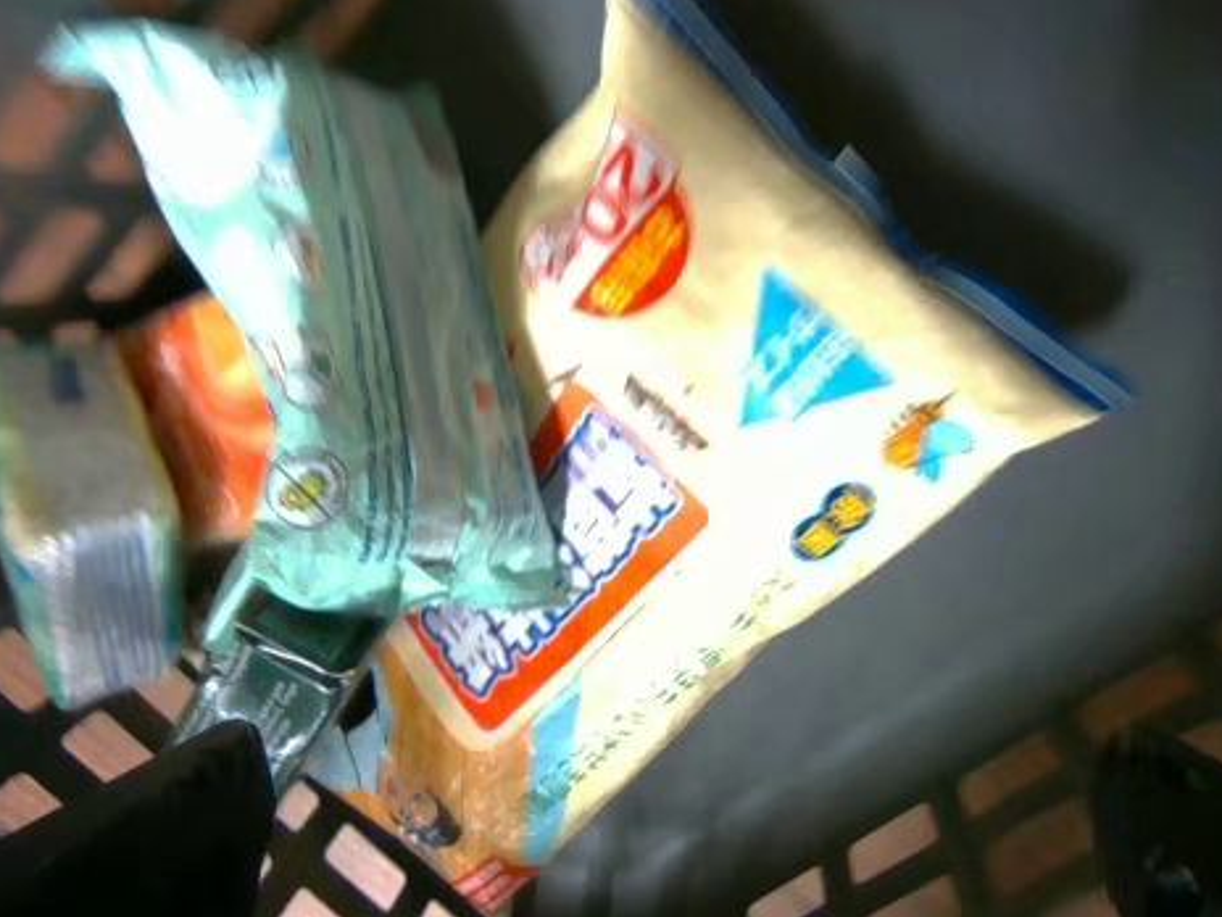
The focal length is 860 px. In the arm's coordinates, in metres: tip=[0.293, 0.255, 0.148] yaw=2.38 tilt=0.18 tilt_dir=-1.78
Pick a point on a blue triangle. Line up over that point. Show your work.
Blue triangle: pixel (791, 386)
Spot straight below the gripper: (709, 507)
Offset right in the image ≈ 0.015 m
Offset up in the image ≈ 0.026 m
Image right, in the arm's axes = (cos(yaw), sin(yaw)) = (cos(2.38), sin(2.38)) = (-0.724, 0.690)
Image up, in the arm's axes = (-sin(yaw), cos(yaw)) = (-0.690, -0.724)
Move = offset right × image right + offset up × image up = 0.015 × (-0.724, 0.690) + 0.026 × (-0.690, -0.724) = (-0.029, -0.008) m
New position = tip + move = (0.293, 0.255) + (-0.029, -0.008) = (0.264, 0.247) m
Distance to move = √((-0.029)² + (-0.008)²) = 0.030 m
Already lined up (within 0.02 m)? 0.030 ≥ 0.02, so no
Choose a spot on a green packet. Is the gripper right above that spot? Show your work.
Green packet: pixel (301, 162)
Spot straight below the gripper: (709, 507)
Offset right in the image ≈ -0.067 m
Offset up in the image ≈ 0.066 m
Image right, in the arm's axes = (cos(yaw), sin(yaw)) = (cos(2.38), sin(2.38)) = (-0.724, 0.690)
Image up, in the arm's axes = (-sin(yaw), cos(yaw)) = (-0.690, -0.724)
Move = offset right × image right + offset up × image up = -0.067 × (-0.724, 0.690) + 0.066 × (-0.690, -0.724) = (0.003, -0.094) m
New position = tip + move = (0.293, 0.255) + (0.003, -0.094) = (0.296, 0.161) m
Distance to move = √(0.003² + (-0.094)²) = 0.094 m
Lined up (within 0.02 m)? 0.094 ≥ 0.02, so no
